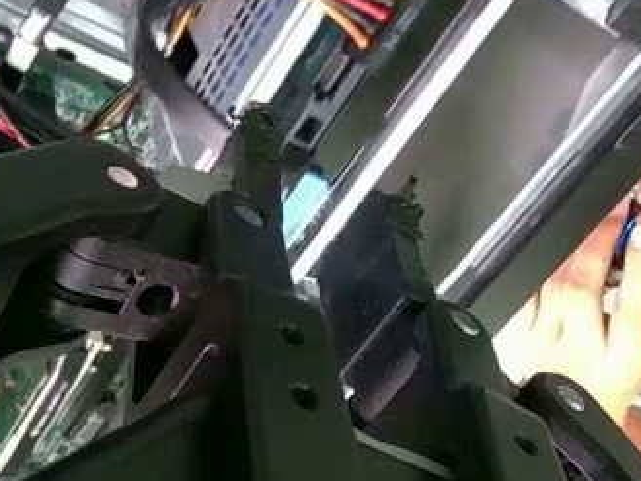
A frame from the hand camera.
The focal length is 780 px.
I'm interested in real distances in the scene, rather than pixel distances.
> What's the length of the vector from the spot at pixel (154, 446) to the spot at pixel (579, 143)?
17.6 cm
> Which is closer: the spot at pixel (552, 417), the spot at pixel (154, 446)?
The spot at pixel (154, 446)
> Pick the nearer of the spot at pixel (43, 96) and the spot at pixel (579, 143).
The spot at pixel (579, 143)
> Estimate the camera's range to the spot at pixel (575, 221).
22.9 cm
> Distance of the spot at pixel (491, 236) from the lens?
23.3 cm
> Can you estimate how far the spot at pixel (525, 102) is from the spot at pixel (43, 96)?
19.0 cm
